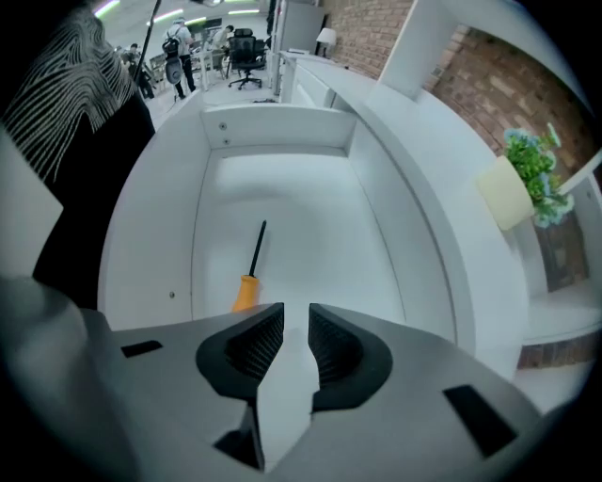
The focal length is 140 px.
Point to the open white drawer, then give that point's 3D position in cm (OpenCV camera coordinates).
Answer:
[310, 226], at (1.9, -1.5, 20.2)

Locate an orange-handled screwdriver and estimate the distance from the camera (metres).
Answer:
[252, 268], 0.167 metres

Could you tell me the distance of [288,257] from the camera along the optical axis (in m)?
0.18

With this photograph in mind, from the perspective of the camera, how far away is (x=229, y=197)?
200mm

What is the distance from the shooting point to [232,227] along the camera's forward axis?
0.18 metres

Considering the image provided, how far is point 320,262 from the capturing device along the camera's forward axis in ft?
0.61

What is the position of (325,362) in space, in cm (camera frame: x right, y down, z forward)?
(1.9, 8.5, 7.6)

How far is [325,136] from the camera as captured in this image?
9.94 inches

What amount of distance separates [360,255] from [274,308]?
5.94 inches

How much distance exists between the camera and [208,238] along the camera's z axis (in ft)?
0.57

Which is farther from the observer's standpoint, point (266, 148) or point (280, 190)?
point (266, 148)

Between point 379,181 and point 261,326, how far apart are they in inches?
9.65

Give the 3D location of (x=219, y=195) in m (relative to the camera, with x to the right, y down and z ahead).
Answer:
(-0.120, -0.064, 0.199)

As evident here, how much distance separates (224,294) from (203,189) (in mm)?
164

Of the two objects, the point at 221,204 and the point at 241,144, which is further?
the point at 241,144

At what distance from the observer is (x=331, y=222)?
21.0 centimetres

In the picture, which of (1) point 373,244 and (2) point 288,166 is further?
(2) point 288,166

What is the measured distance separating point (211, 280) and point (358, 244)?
0.21 metres

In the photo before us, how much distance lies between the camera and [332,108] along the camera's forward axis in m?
0.22
